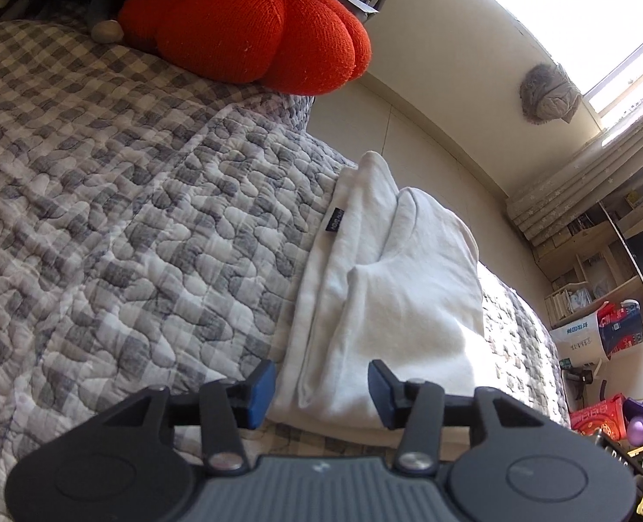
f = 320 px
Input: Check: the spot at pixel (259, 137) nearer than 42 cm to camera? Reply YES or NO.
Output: YES.
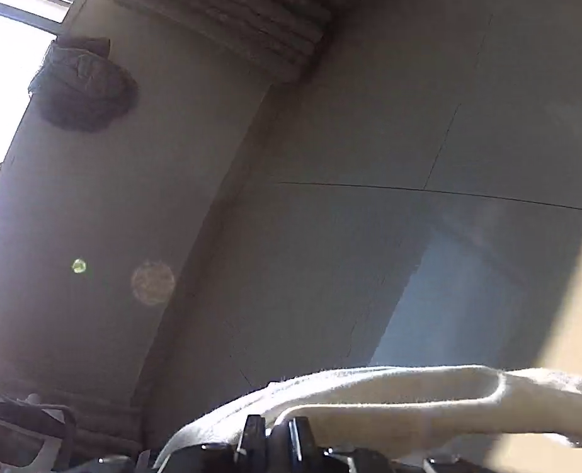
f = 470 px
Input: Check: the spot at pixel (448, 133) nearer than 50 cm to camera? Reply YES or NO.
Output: NO.
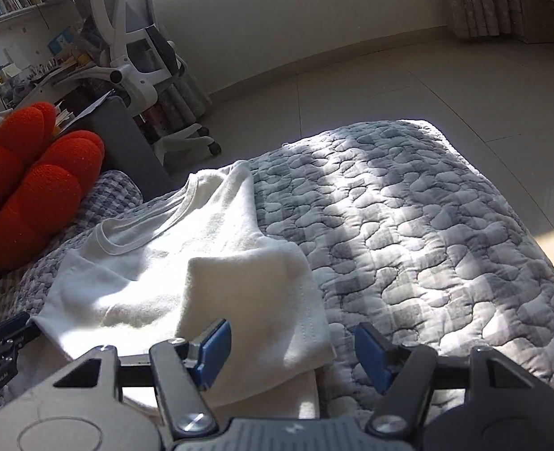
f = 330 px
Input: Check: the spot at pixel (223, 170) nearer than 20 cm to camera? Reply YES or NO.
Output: NO.
